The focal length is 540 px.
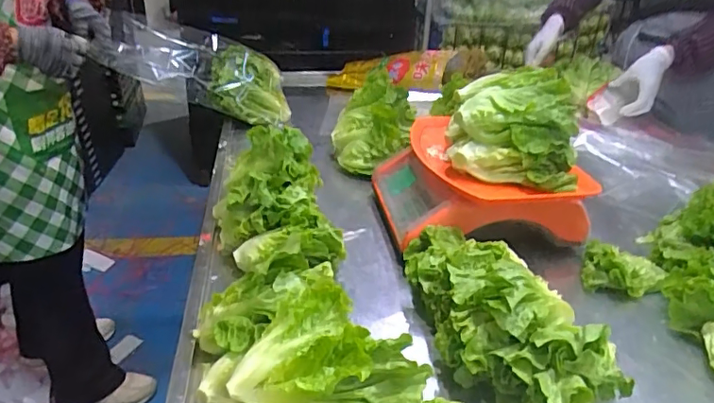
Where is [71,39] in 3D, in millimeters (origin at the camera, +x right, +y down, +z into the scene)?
(-540, -306, 1021)

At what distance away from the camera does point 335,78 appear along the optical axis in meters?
1.525

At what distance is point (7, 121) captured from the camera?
3.682 feet

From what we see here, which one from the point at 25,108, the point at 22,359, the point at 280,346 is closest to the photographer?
the point at 280,346

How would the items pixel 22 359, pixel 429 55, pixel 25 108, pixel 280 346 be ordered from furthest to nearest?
pixel 22 359 → pixel 429 55 → pixel 25 108 → pixel 280 346

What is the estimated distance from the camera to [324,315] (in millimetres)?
541

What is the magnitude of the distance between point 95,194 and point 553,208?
2.448 metres

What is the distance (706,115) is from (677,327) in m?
0.860

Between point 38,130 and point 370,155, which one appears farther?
point 38,130

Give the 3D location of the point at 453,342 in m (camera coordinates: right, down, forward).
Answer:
(0.105, 0.153, 0.585)

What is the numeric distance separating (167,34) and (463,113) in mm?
831

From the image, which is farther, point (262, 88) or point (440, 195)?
point (262, 88)

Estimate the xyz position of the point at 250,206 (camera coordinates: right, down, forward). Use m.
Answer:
(-0.153, 0.007, 0.776)

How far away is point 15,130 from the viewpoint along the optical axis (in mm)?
1146

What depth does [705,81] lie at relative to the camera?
129.1 centimetres

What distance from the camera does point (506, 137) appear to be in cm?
76.7

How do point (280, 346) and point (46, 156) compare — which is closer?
point (280, 346)

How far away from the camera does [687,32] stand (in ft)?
4.104

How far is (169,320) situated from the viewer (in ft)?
6.409

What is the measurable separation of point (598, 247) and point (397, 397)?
0.473 metres

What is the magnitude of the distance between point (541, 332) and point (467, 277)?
0.379 ft

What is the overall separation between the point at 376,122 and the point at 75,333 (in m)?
1.260

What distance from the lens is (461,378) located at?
596 mm
